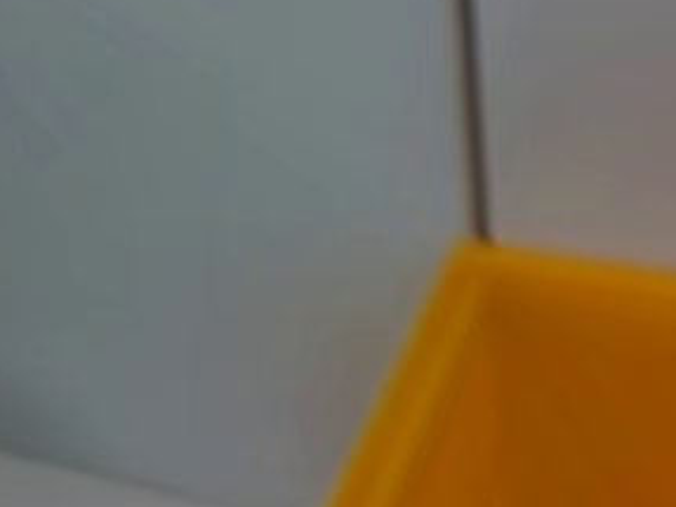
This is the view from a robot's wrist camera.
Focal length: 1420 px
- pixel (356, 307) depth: 40 cm.
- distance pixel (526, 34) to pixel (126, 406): 20 cm.
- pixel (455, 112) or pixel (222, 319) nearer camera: Pixel (455, 112).
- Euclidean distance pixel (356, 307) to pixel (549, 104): 9 cm.
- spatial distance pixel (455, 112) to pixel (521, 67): 2 cm.
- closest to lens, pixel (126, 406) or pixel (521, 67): Pixel (521, 67).
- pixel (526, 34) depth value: 33 cm.
